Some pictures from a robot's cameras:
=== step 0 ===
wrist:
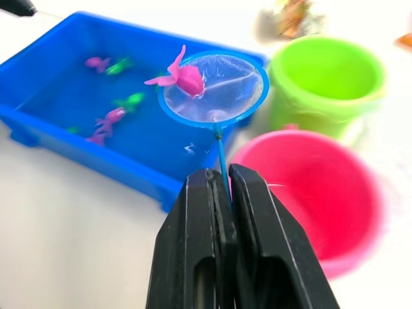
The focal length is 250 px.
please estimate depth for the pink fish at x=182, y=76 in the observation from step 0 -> 0.177 m.
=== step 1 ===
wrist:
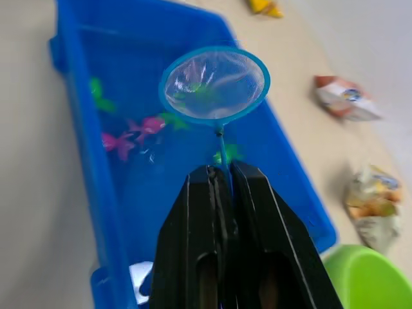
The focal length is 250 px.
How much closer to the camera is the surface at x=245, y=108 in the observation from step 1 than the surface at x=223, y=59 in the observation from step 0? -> 0.026 m.
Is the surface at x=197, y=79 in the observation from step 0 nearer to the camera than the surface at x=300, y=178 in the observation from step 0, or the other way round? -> The surface at x=197, y=79 in the observation from step 0.
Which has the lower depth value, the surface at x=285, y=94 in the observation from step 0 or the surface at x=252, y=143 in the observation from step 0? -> The surface at x=252, y=143 in the observation from step 0.
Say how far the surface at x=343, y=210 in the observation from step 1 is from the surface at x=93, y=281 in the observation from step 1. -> 0.375 m.
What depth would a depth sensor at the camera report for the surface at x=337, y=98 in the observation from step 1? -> 0.484 m.
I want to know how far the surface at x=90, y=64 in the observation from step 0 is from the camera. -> 0.384 m.
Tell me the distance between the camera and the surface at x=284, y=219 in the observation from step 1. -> 0.063 m.
